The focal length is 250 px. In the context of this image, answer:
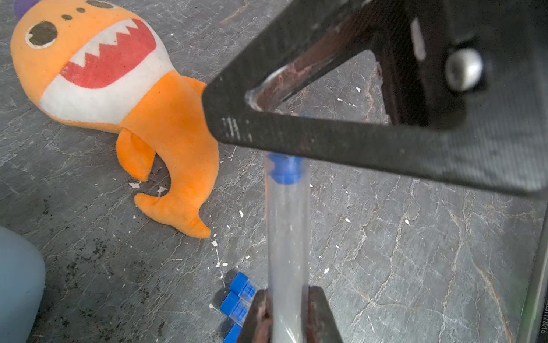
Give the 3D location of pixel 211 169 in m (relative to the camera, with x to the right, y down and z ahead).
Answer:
(-0.059, -0.002, 0.240)

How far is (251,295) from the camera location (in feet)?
0.704

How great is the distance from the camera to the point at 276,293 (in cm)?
8.6

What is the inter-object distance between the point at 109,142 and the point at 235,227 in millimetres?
154

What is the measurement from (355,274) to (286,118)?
0.765ft

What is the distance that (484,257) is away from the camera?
0.289 m

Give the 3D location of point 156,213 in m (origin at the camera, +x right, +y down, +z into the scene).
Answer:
(-0.100, 0.033, 0.222)

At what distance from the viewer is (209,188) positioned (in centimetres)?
24.1

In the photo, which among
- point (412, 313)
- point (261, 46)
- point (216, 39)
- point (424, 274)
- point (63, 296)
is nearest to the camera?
point (261, 46)

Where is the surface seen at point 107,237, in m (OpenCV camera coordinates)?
(-0.143, 0.053, 0.225)

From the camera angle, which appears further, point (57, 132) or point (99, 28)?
point (57, 132)

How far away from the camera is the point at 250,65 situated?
66 mm

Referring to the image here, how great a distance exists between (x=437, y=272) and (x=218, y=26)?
0.435m

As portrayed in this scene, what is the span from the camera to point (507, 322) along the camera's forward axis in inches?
10.11

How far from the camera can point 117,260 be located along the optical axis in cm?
21.9

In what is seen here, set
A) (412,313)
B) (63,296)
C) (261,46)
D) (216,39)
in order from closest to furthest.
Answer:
(261,46) < (63,296) < (412,313) < (216,39)

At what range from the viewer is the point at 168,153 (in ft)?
0.753

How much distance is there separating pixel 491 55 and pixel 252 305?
88 millimetres

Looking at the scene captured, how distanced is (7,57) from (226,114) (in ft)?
1.197

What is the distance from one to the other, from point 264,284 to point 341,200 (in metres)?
0.123

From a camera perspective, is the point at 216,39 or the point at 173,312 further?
the point at 216,39

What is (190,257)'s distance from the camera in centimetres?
23.0

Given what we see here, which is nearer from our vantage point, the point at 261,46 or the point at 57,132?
the point at 261,46
